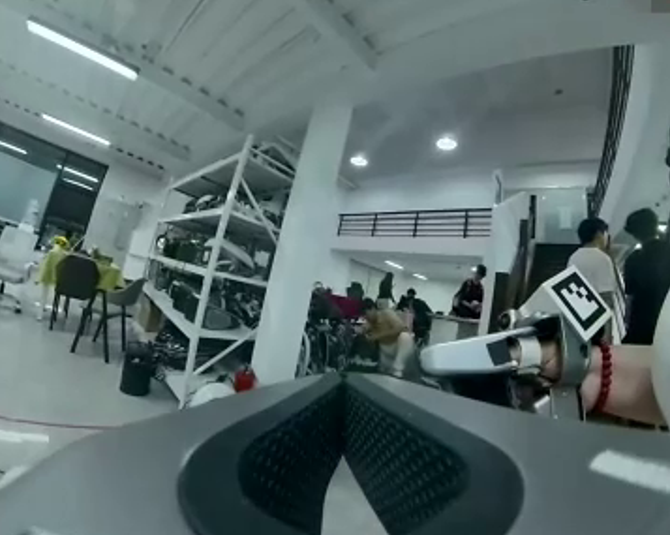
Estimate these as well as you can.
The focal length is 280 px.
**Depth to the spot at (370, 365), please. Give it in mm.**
It's about 2994 mm away.

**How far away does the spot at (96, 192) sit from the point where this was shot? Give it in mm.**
4465 mm, roughly.

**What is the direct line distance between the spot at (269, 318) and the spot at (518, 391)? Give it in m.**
Just about 1.85 m.

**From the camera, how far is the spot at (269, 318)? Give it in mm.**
1951 mm from the camera.

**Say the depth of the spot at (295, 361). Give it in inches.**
Depth: 79 in.

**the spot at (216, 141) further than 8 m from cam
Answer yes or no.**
No

